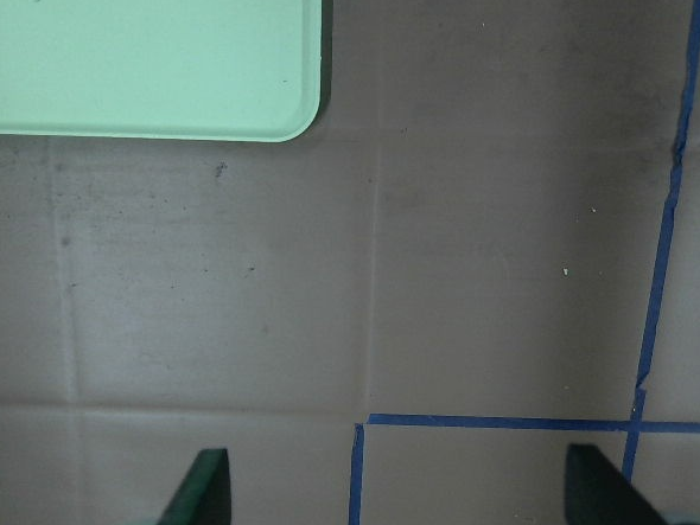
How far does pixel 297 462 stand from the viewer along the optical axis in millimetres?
481

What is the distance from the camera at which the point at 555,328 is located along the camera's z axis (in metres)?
0.451

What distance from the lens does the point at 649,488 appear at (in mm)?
482

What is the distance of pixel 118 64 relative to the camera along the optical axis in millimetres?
409

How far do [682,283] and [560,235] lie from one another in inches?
4.30

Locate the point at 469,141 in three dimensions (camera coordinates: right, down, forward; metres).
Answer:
(0.091, -0.092, 0.420)

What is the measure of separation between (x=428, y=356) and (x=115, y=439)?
0.279 meters

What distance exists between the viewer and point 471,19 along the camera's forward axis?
0.401 meters

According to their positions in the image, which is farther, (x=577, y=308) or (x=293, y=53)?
(x=577, y=308)

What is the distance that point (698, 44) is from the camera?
0.403m

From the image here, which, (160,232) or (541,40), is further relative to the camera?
(160,232)

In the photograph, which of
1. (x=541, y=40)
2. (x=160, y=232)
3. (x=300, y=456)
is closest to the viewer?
(x=541, y=40)

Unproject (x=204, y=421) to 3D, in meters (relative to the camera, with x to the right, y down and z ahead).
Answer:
(-0.124, 0.136, 0.474)

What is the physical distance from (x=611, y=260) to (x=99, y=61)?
1.385 ft

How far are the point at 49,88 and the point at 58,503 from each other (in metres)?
0.357

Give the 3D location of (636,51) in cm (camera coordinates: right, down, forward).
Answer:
(21.2, -15.6, 40.5)

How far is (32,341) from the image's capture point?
18.13 inches

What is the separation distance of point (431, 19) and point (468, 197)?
0.439 feet

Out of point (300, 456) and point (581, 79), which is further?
point (300, 456)

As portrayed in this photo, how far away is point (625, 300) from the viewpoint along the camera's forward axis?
446 mm

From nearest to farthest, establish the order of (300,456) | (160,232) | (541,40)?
1. (541,40)
2. (160,232)
3. (300,456)

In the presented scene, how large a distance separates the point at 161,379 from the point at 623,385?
38.8cm

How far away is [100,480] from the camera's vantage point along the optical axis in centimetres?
48.8
